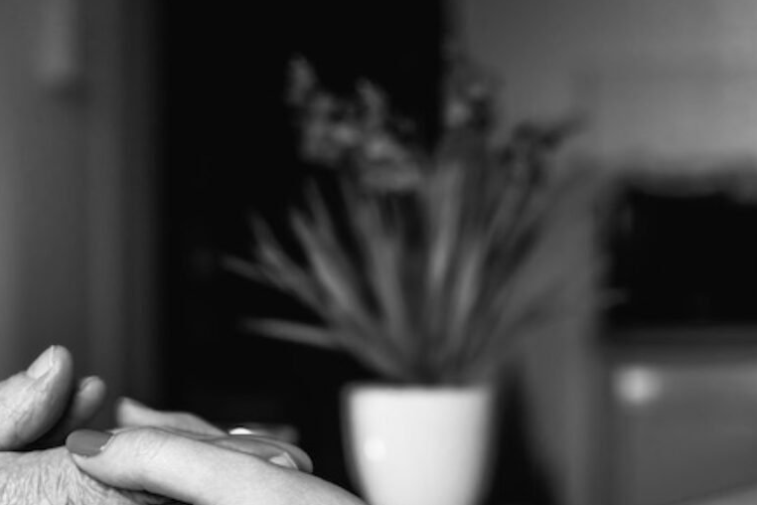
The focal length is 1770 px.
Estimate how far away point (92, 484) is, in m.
0.718
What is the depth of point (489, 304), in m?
1.159
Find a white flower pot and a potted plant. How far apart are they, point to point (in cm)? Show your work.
White flower pot: pixel (419, 449), depth ≈ 111.4 cm
Potted plant: pixel (413, 274), depth ≈ 118.5 cm
Difference across the image ≈ 11.6 cm
Depth difference = 118.5 − 111.4 = 7.1 cm
Distance = √(difference across the image² + depth difference²) = √(11.6² + 7.1²) = 13.6 cm
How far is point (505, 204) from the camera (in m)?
1.148
